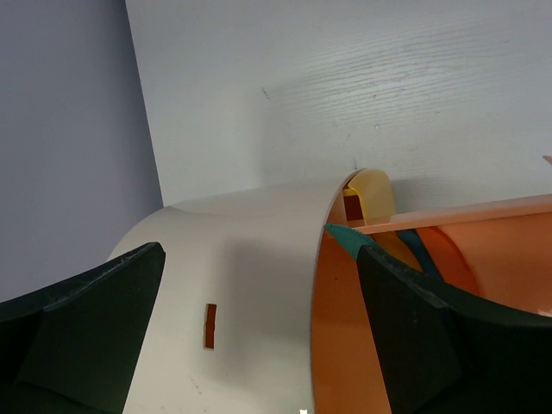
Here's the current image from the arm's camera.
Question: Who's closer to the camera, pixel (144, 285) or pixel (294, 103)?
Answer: Pixel (144, 285)

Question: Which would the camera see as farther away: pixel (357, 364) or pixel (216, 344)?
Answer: Pixel (357, 364)

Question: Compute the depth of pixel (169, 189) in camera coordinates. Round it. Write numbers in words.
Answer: Forty-nine centimetres

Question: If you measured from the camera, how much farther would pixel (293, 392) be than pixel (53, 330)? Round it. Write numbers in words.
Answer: Seven centimetres

